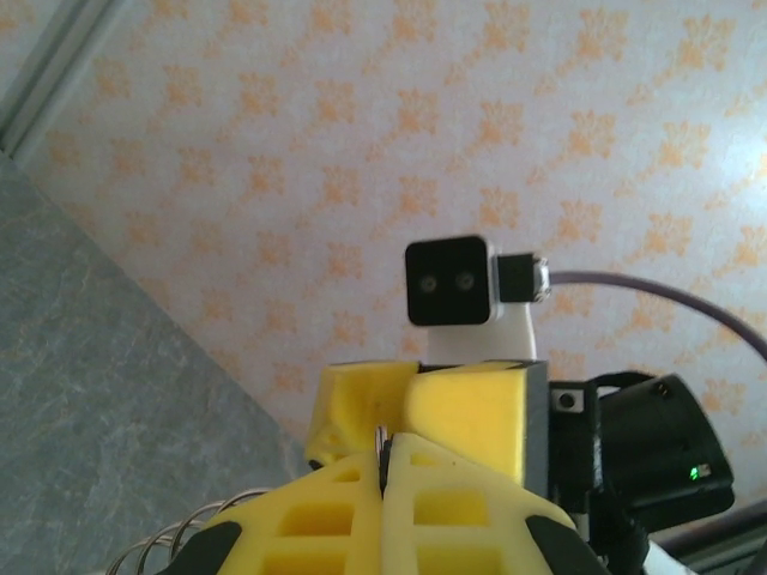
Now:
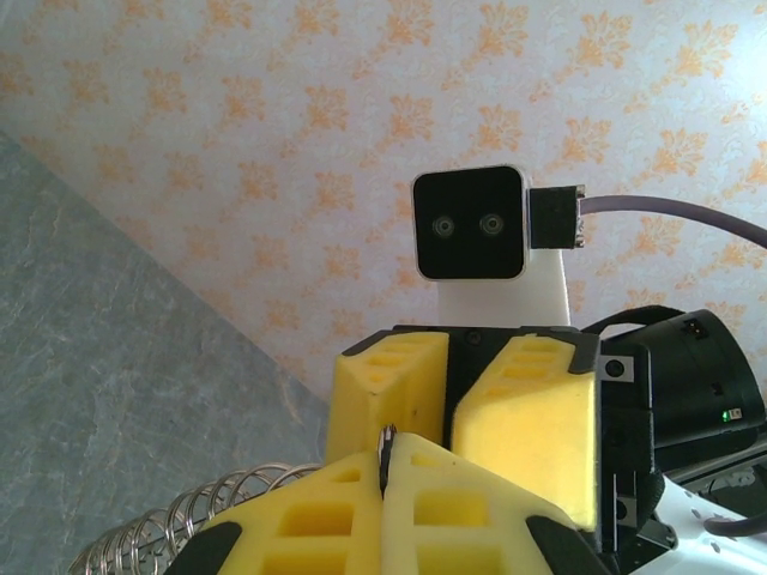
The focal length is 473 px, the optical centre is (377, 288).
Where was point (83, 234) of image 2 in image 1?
[107, 291]
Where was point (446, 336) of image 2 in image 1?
moved
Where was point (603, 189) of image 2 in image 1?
[597, 266]
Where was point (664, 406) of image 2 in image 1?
[638, 461]
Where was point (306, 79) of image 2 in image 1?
[323, 160]
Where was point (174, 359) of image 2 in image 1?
[180, 416]
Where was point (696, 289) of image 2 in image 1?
[695, 366]
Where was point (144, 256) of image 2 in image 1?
[161, 315]
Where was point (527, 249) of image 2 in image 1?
moved
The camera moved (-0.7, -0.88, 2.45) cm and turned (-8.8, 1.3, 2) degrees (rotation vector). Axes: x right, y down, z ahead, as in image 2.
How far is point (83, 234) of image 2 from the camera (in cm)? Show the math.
Match in image 1: (107, 291)
Lens distortion: small
Without the rotation = (107, 291) rotated by (8.8, -1.3, -2) degrees = (89, 227)
Disparity in y = 227 - 234 = -7 px, too small to triangulate
Estimated depth: about 53.3 cm
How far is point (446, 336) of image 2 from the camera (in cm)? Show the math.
Match in image 1: it moved, so can't triangulate
Estimated depth: about 14.8 cm
